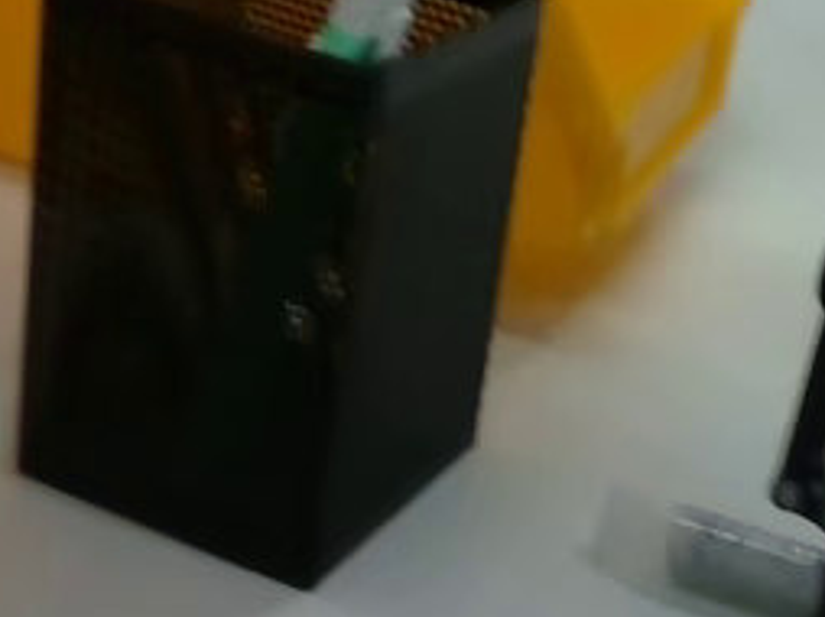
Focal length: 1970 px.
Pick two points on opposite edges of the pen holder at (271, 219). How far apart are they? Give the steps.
Actual size ≈ 9.5 cm
Edges: (37, 207), (499, 278)
Apparent size = sqrt((499 - 37)^2 + (278 - 207)^2) = 467 px
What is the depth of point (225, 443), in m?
0.378
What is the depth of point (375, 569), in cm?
39.4
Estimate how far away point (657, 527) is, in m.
0.422
